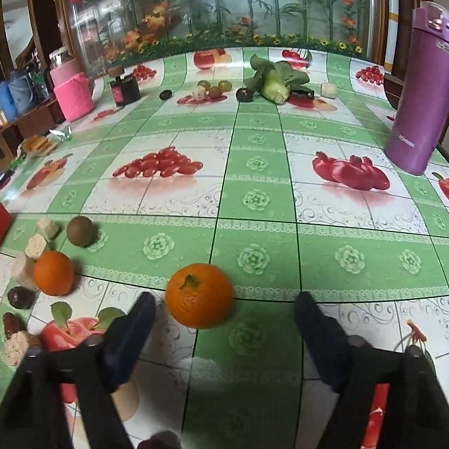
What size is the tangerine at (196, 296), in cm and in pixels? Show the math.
True size ≈ 3.4 cm
Endpoints: (168, 310), (229, 281)
Size in pixels = sqrt((229 - 168)^2 + (310 - 281)^2) = 68 px
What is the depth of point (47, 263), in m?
0.117
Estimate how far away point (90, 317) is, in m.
0.122
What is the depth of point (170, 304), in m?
0.106
